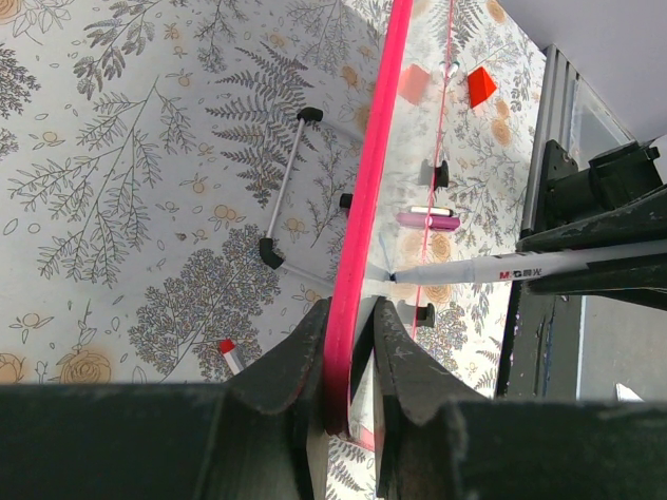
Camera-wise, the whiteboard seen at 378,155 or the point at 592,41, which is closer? the whiteboard seen at 378,155
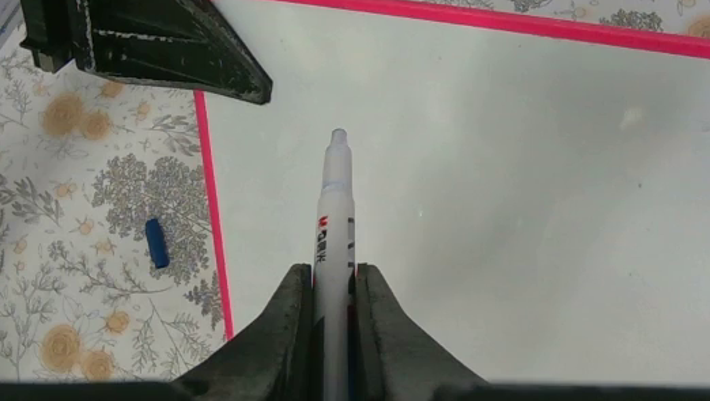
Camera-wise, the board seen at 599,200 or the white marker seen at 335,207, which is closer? the white marker
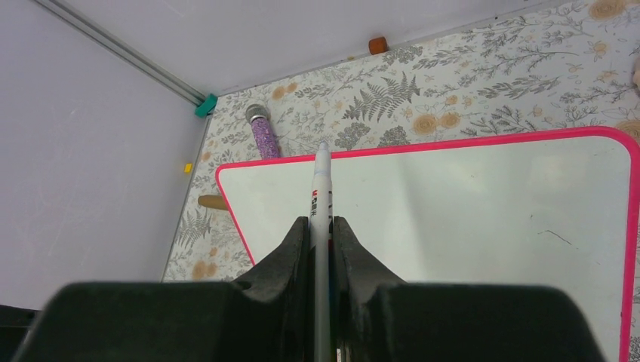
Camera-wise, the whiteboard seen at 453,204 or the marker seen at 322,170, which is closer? the marker
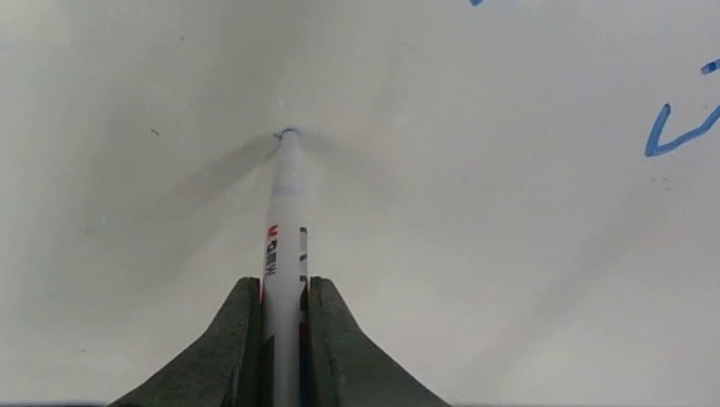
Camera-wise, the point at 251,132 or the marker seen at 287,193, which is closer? the marker seen at 287,193
